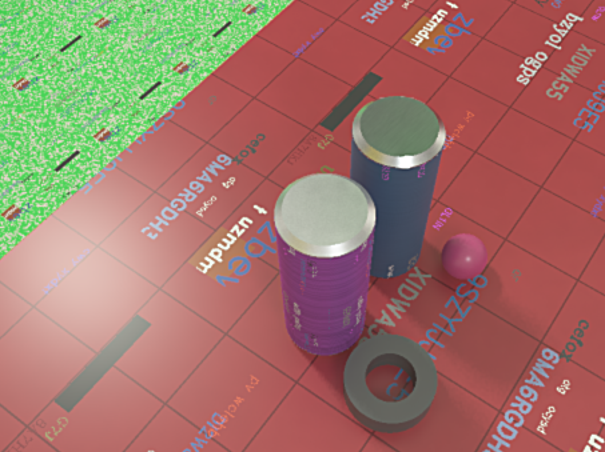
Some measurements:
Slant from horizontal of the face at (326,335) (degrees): 90
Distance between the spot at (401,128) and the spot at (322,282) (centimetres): 10
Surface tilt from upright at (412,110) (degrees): 90
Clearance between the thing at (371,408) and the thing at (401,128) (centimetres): 5
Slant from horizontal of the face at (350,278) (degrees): 90
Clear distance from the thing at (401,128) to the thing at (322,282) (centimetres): 2
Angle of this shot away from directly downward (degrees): 33
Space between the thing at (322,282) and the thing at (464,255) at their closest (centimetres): 6
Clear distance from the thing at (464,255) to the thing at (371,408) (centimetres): 6
